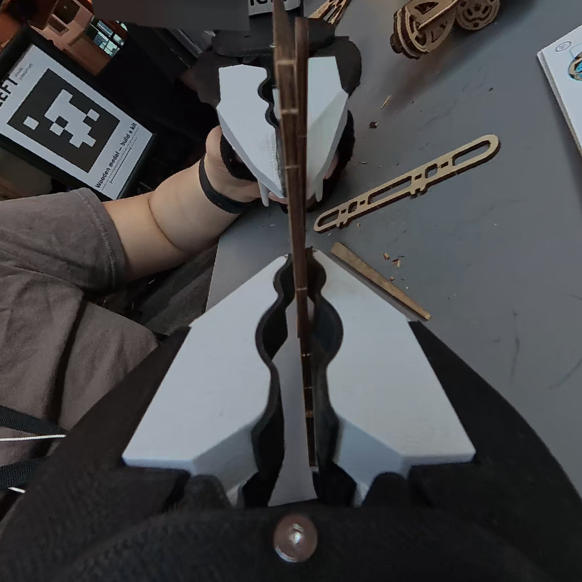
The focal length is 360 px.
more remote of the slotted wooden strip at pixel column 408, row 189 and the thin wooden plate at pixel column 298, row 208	The slotted wooden strip
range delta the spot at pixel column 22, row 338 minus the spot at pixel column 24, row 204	-6.5 cm
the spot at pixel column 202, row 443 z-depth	6.8 cm
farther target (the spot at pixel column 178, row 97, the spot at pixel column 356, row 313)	The spot at pixel column 178, row 97
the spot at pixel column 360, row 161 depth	27.4 cm
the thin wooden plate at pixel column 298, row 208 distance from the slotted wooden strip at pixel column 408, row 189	13.6 cm
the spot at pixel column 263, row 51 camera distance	20.0 cm
